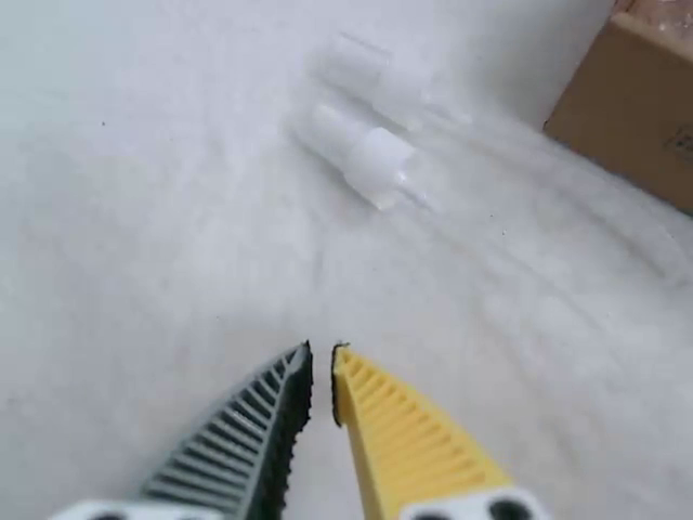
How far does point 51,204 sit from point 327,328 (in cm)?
12.3

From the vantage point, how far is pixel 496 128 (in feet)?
0.69

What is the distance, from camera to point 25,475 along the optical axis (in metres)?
0.17

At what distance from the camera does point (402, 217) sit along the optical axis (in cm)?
19.7

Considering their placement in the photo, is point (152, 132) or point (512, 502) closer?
point (512, 502)

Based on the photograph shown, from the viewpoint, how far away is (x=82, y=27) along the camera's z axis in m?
0.22

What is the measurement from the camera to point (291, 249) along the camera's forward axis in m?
0.20

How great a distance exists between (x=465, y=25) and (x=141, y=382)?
0.673 ft

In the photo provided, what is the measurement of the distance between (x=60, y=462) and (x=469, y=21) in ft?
0.81

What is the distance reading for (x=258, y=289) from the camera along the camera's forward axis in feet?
0.63

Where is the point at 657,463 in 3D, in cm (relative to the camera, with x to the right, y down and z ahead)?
(11.2, 7.2, 17.1)

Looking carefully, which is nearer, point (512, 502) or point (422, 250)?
point (512, 502)

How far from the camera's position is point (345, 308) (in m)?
0.19

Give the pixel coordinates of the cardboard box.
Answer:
[639, 98]

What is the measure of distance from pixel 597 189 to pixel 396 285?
0.294 ft

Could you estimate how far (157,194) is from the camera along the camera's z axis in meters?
0.20

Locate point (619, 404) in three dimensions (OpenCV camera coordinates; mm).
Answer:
(102, 53, 178)
